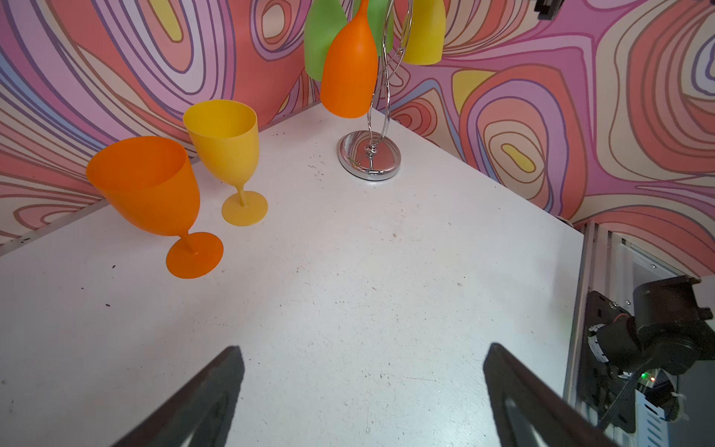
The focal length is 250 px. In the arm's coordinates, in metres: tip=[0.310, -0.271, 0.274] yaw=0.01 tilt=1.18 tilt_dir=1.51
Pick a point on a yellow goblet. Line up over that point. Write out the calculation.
Yellow goblet: at (219, 121)
Going straight down, the gripper lands at: (320, 422)
Offset right in the picture ≈ -0.176 m
Offset up in the picture ≈ 0.303 m
Picture right, in the arm's axes = (cos(yaw), sin(yaw)) = (cos(0.01), sin(0.01)) = (1.000, 0.010)
Picture up, in the arm's axes = (-sin(yaw), cos(yaw)) = (-0.010, 1.000)
Move = offset right · picture right + offset up · picture up = -0.176 · (1.000, 0.010) + 0.303 · (-0.010, 1.000) = (-0.179, 0.301) m
New position = tip + move = (0.310, -0.271) + (-0.179, 0.301) = (0.131, 0.030) m
Distance to move = √((-0.179)² + 0.301²) = 0.350 m
Lined up before the move (within 0.02 m)? 0.350 ≥ 0.02, so no
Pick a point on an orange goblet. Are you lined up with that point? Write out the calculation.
Orange goblet: at (140, 171)
Going straight down, the gripper lands at: (320, 422)
Offset right in the picture ≈ -0.229 m
Offset up in the picture ≈ 0.202 m
Picture right, in the arm's axes = (cos(yaw), sin(yaw)) = (cos(0.01), sin(0.01)) = (1.000, 0.010)
Picture up, in the arm's axes = (-sin(yaw), cos(yaw)) = (-0.010, 1.000)
Move = offset right · picture right + offset up · picture up = -0.229 · (1.000, 0.010) + 0.202 · (-0.010, 1.000) = (-0.231, 0.200) m
New position = tip + move = (0.310, -0.271) + (-0.231, 0.200) = (0.079, -0.071) m
Distance to move = √((-0.231)² + 0.200²) = 0.306 m
Lined up (within 0.02 m)? 0.306 ≥ 0.02, so no
